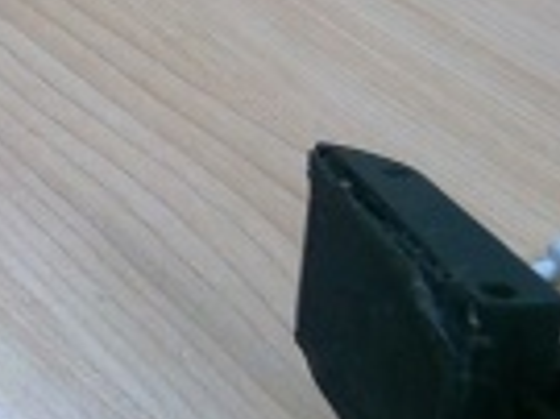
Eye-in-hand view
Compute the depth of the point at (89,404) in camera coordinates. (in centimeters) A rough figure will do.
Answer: approx. 19 centimeters
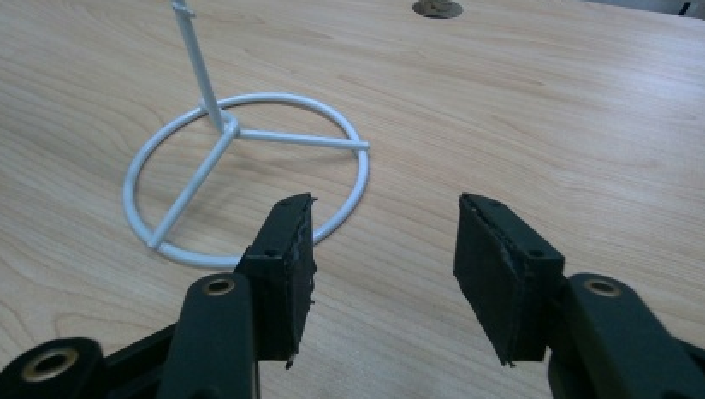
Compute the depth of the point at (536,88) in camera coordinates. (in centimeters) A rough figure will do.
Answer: approx. 27 centimeters
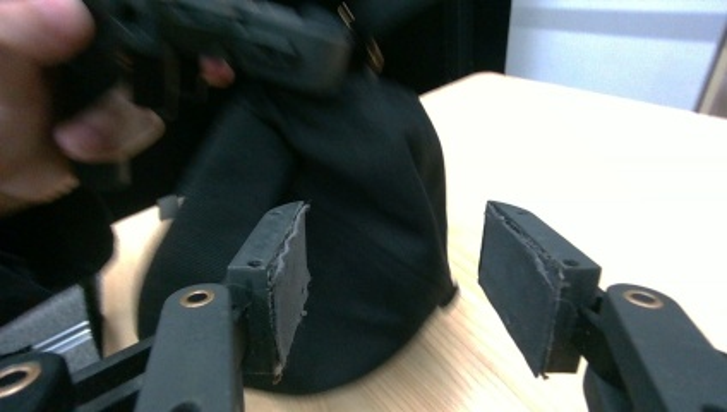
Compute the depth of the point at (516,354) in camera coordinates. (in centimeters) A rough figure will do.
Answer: approx. 22 centimeters
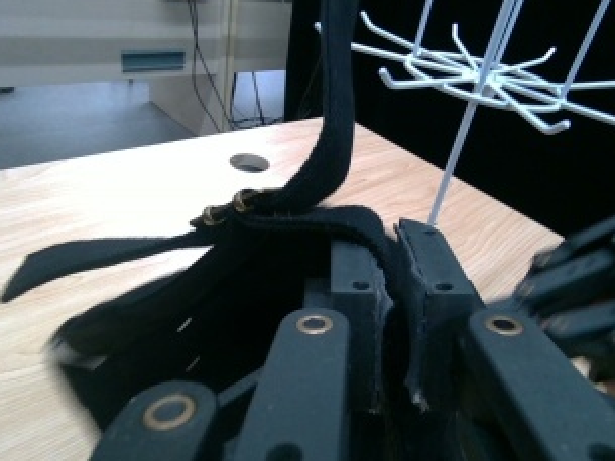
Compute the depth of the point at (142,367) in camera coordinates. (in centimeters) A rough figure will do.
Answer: approx. 14 centimeters
